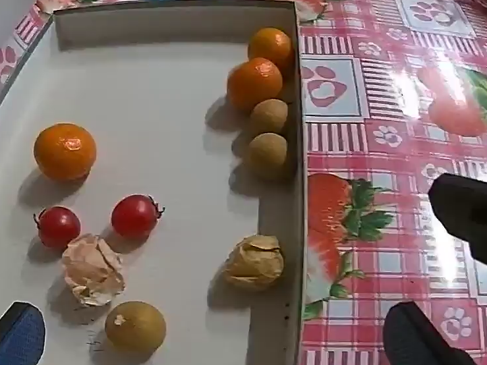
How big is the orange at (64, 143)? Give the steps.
True size ≈ 3.4 cm
Edges: (64, 123), (64, 180)
Apparent size = 180 − 123 = 57 px
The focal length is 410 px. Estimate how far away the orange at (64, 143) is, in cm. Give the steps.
Depth = focal length × true size ÷ apparent size = 410 × 3.4 ÷ 57 = 24.5 cm
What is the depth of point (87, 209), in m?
0.233
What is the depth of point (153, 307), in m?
0.197
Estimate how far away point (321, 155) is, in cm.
24.3
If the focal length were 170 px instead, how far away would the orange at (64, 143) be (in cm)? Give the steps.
Depth = focal length × true size ÷ apparent size = 170 × 3.4 ÷ 57 = 10.1 cm
